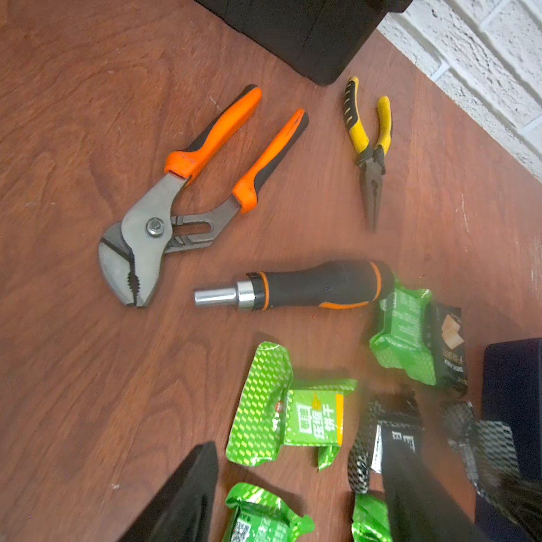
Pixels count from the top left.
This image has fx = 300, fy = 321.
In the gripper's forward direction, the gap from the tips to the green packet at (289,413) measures 7.2 centimetres.
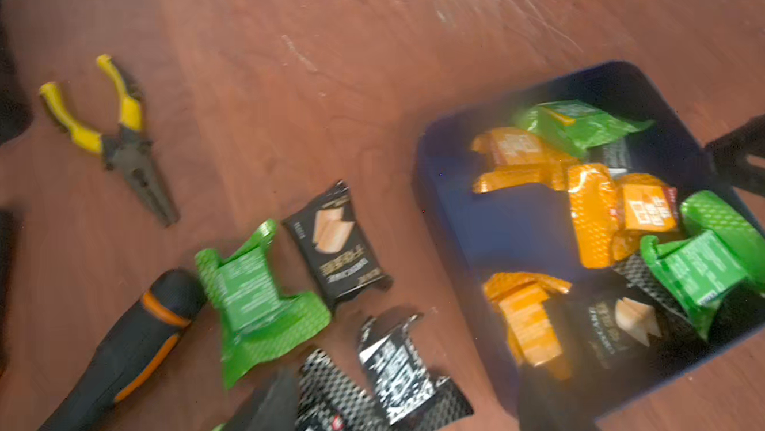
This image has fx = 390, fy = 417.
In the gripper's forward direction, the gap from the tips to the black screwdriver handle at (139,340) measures 9.3 centimetres.
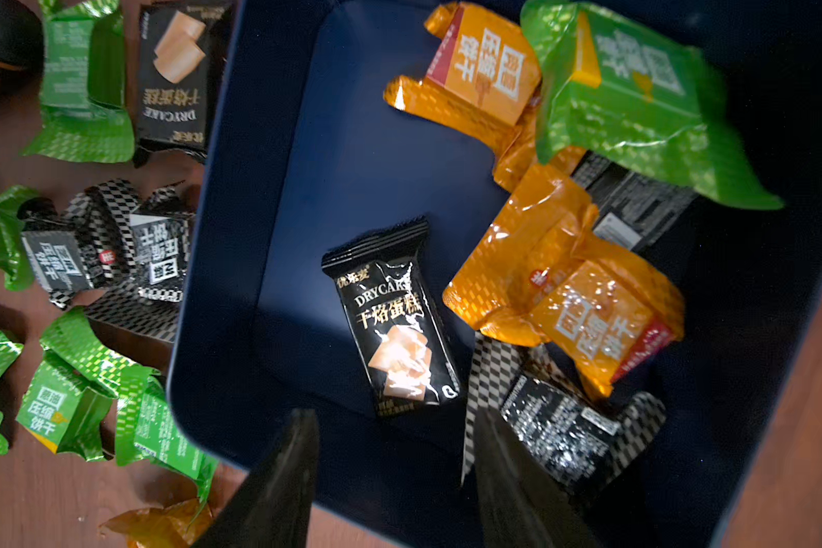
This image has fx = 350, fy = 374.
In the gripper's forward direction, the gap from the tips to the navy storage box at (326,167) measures 10.4 centimetres.
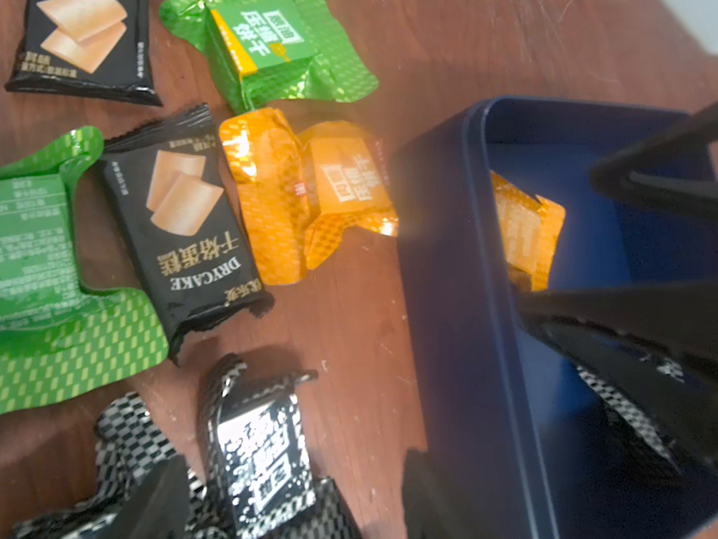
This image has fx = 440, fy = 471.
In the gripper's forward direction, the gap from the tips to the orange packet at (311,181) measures 10.9 centimetres.
